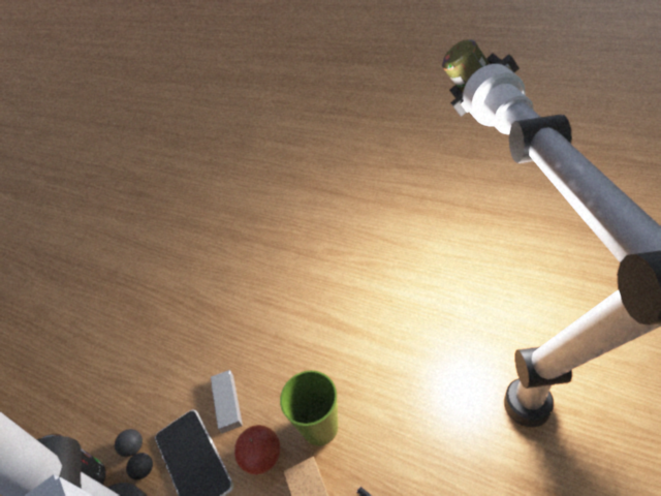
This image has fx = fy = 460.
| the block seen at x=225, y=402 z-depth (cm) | 77.7 |
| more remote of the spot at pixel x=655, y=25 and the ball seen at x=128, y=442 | spot at pixel x=655, y=25 |
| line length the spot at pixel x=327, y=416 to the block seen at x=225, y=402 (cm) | 22.2 |
